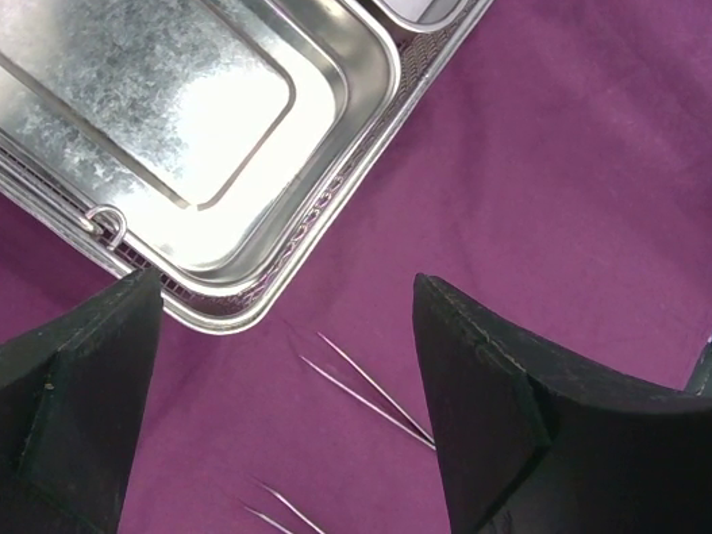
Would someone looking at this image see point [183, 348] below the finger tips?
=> Yes.
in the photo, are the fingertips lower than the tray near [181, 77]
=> Yes.
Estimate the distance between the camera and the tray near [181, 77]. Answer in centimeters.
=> 29.9 cm.
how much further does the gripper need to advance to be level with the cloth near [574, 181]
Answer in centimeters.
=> 18.5 cm.
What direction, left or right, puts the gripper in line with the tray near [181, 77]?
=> Left.
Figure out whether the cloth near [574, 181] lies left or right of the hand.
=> Right.
